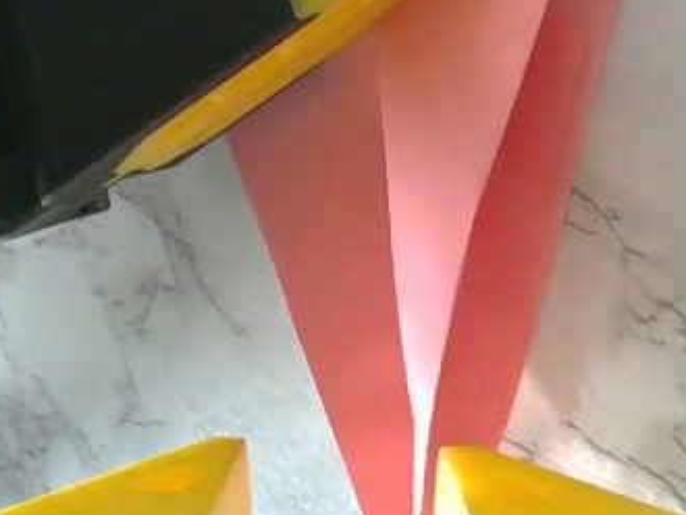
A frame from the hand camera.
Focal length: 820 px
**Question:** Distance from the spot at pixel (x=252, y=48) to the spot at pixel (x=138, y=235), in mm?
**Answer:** About 103 millimetres apart.

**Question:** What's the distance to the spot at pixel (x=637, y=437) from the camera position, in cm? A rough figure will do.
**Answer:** Depth: 11 centimetres.

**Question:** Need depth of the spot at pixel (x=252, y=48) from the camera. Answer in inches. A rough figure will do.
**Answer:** The camera is 3 inches from the spot at pixel (x=252, y=48).

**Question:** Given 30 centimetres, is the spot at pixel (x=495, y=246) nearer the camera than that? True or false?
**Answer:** true

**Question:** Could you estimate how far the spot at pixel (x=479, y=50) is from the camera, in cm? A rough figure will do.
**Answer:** Around 12 centimetres.

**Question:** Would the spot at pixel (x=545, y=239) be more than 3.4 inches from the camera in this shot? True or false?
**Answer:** true

